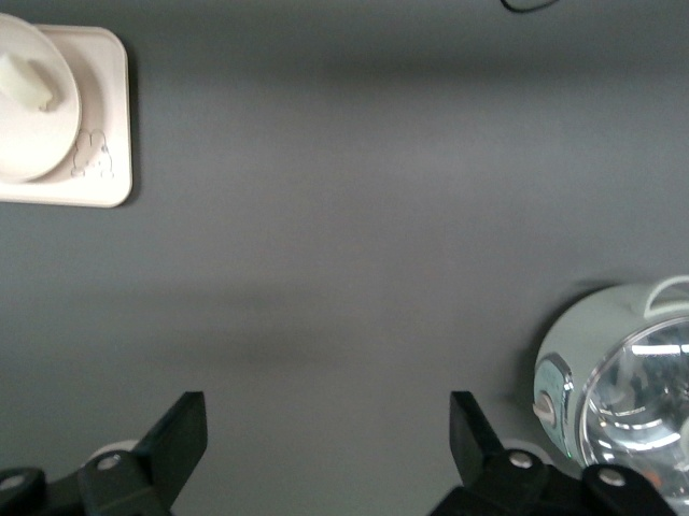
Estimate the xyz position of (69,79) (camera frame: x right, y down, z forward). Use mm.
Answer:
(-359, -234, 533)

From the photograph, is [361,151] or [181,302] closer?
[361,151]

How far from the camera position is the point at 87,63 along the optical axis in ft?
1.739

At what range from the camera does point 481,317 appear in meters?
0.570

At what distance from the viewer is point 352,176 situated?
54.4 cm

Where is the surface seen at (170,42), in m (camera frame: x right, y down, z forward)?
(-0.224, -0.276, 0.524)

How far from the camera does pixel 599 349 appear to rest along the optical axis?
0.448 meters

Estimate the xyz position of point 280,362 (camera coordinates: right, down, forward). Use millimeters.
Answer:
(-96, 148, 596)

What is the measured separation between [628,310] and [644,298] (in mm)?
26

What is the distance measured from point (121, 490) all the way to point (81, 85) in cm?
60.0

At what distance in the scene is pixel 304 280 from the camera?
0.572 meters

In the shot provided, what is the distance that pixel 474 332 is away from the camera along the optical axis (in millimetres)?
575

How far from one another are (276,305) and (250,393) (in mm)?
141

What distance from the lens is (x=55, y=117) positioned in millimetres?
545

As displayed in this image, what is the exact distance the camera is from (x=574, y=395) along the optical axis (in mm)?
455

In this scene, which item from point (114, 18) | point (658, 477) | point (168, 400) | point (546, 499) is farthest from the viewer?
point (168, 400)

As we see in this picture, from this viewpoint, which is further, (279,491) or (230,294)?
(279,491)

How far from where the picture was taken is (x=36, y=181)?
563 mm

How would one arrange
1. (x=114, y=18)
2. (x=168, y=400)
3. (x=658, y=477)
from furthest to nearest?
1. (x=168, y=400)
2. (x=114, y=18)
3. (x=658, y=477)

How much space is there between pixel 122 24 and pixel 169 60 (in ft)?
0.239

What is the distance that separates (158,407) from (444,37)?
2.120ft

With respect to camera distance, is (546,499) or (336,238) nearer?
(546,499)

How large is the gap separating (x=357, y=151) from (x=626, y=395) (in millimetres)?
478
